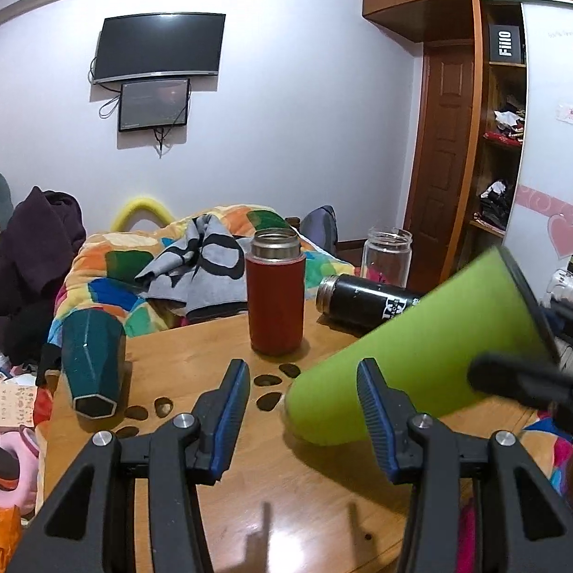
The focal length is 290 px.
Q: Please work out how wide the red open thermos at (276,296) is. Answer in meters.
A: 0.057 meters
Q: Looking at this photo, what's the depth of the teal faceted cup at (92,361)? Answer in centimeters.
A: 19.3 centimeters
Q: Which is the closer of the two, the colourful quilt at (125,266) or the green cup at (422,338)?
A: The green cup
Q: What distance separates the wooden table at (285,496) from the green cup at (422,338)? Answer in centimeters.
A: 14.6 centimeters
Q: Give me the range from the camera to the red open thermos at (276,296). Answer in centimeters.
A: 27.8 centimeters
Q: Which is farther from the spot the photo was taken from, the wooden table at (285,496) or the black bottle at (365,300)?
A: The black bottle
